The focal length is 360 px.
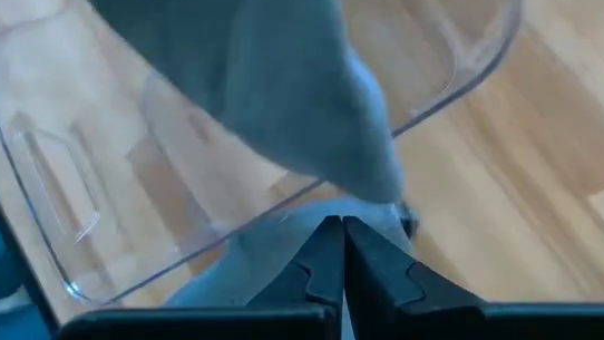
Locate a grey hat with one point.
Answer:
[272, 89]

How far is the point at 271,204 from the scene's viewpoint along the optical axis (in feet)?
0.880

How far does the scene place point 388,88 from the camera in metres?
0.228

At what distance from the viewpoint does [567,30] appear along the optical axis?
0.619 ft

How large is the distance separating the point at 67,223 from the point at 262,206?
0.722ft

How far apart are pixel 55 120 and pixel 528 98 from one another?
15.68 inches

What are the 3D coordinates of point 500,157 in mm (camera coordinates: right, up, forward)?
(117, 7, 207)

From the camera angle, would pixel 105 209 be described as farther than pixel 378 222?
Yes

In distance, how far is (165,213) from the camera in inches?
12.15

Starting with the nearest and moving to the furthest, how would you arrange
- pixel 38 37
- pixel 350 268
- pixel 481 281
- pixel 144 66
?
1. pixel 350 268
2. pixel 481 281
3. pixel 144 66
4. pixel 38 37

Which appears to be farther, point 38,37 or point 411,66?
point 38,37

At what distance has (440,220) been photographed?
22.2cm

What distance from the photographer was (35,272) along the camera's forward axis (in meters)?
0.383

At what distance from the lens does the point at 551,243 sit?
20.0 centimetres

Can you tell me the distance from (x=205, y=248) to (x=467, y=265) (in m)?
0.196

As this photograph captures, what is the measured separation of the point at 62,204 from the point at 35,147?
66 millimetres

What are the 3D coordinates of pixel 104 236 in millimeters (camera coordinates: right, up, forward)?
(-184, -62, 340)

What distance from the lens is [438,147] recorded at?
220mm
